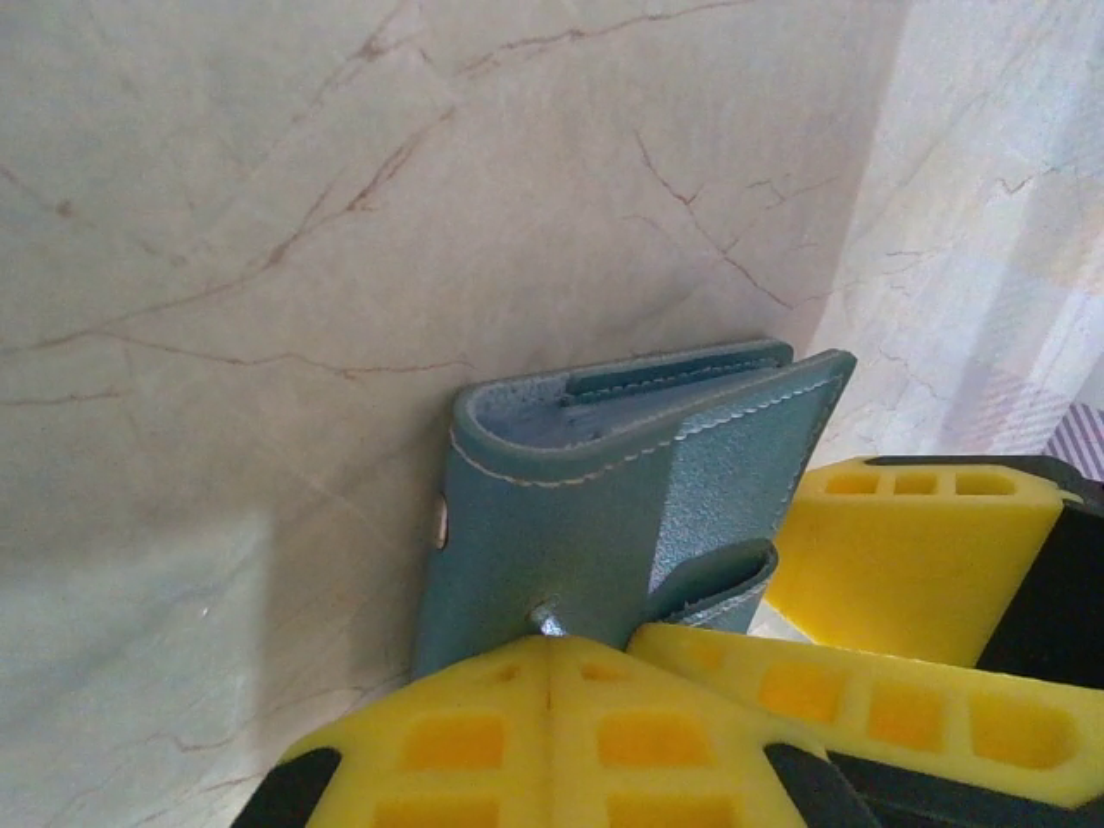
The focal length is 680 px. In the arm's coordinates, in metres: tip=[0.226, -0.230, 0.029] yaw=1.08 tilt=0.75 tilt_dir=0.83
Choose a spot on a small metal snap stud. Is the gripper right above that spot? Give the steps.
Small metal snap stud: pixel (545, 618)
Going straight down, the gripper lands at: (476, 604)
Gap right in the image ≈ 0.000 m
Gap up in the image ≈ 0.010 m (measured in the arm's xy plane; from this camera angle, the point appears below the landing spot)
Image right, in the arm's axes = (cos(yaw), sin(yaw)) = (cos(1.08), sin(1.08)) = (0.471, 0.882)
Image up, in the arm's axes = (-sin(yaw), cos(yaw)) = (-0.882, 0.471)
Move = gap right × image right + gap up × image up = 0.000 × (0.471, 0.882) + 0.010 × (-0.882, 0.471) = (-0.009, 0.005) m
New position = tip + move = (0.226, -0.230) + (-0.009, 0.005) = (0.217, -0.225) m
Length of the move = √((-0.009)² + 0.005²) = 0.010 m
Lined up (within 0.02 m)? 0.010 < 0.02, so yes
